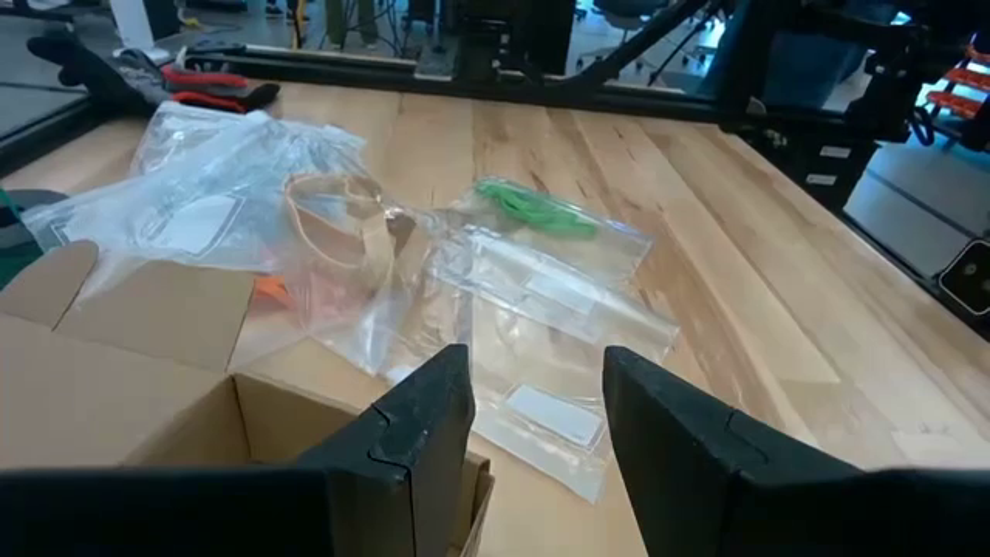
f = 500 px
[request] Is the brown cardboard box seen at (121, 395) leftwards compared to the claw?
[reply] Yes
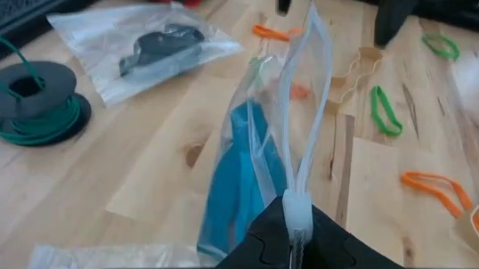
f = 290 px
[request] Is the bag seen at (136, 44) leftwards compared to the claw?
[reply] Yes
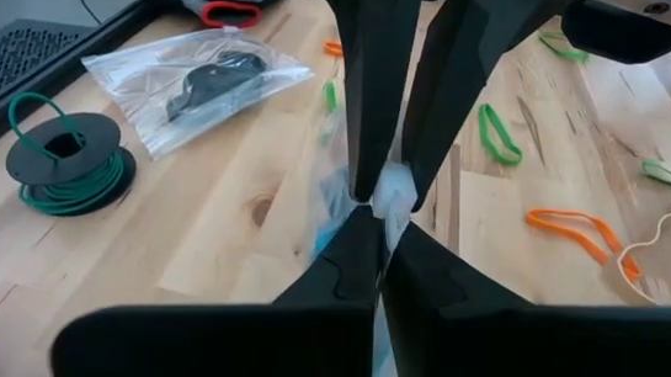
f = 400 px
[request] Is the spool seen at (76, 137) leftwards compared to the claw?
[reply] Yes
